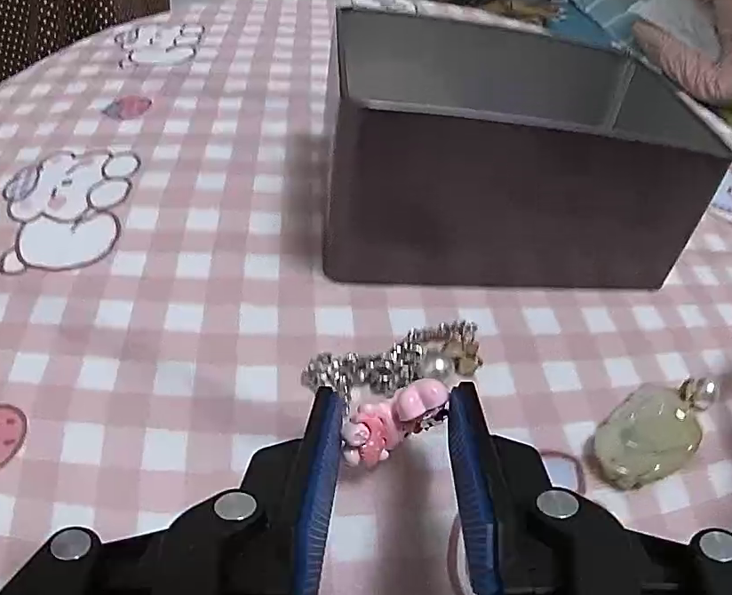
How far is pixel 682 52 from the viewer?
1.195 metres

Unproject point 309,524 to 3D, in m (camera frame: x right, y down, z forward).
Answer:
(-0.009, 0.034, 0.077)

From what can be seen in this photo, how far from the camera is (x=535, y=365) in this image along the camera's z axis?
173mm

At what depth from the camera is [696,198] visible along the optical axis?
0.560ft

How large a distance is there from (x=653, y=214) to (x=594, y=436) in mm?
82

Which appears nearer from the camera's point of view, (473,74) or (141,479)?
(141,479)

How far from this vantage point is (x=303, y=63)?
31.2 cm

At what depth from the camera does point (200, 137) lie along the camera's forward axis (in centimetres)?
24.3

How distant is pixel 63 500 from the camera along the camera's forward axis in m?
0.121

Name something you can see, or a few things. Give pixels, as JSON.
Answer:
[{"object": "pearl", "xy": [439, 367]}]

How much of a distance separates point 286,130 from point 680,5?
1.520 m

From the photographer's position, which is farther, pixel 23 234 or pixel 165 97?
pixel 165 97

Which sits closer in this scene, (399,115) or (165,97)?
(399,115)

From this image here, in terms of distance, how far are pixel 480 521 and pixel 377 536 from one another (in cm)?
6.0

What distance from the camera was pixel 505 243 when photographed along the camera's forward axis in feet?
0.591

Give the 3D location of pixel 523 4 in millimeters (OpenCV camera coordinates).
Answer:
(415, -777, 1260)

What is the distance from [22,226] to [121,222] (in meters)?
0.044

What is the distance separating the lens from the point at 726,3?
105.3 centimetres
